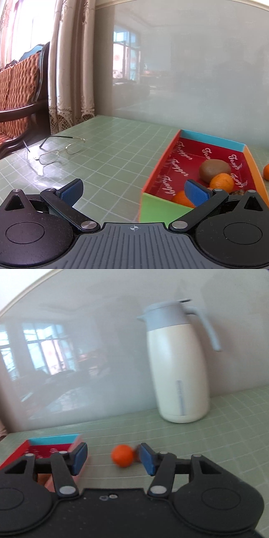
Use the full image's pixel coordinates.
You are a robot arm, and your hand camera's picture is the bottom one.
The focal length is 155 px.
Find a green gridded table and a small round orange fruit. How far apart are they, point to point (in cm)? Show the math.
Green gridded table: pixel (230, 434), depth: about 22.6 cm
Small round orange fruit: pixel (122, 455), depth: about 24.4 cm
Offset across the image: about 20.7 cm
Depth offset = 24.4 - 22.6 = 1.8 cm
Total distance = sqrt(offset across the image^2 + depth offset^2) = sqrt(20.7^2 + 1.8^2) = 20.8 cm
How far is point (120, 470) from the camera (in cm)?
25.2
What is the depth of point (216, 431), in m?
0.25
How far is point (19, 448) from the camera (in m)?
0.31
